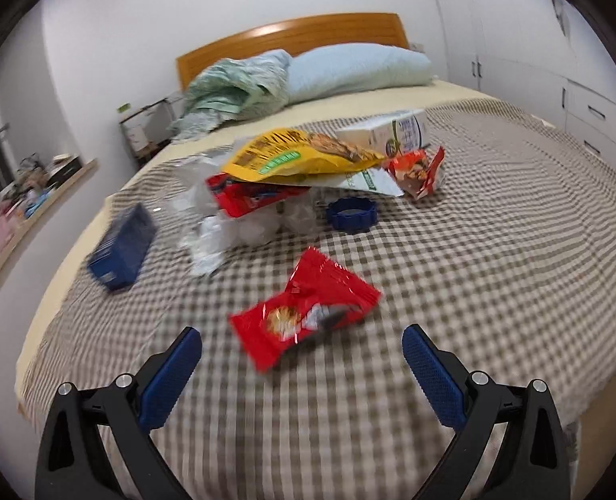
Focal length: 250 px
Prompt: Where along the depth axis is point (176, 68), counting from the camera (meters)?
Response: ~1.262m.

Prompt: Farther one, point (124, 368) or point (333, 143)?
Response: Point (333, 143).

Prompt: Determine the distance from point (450, 175) to point (124, 368). Measure in meters.
Response: ~0.492m.

Prompt: Which one is less deep in the scene, point (236, 184) or point (386, 422)?
Response: Point (386, 422).

Prompt: What's the distance to point (360, 89) from the camera position (meters)?
Response: ~1.009m.

Prompt: What's the distance to point (450, 175) from the camera position (meters)?
Response: ~0.326m.

Prompt: Length of the straight line joining point (236, 184) and point (176, 68) (meters)?
Response: ~1.912m.

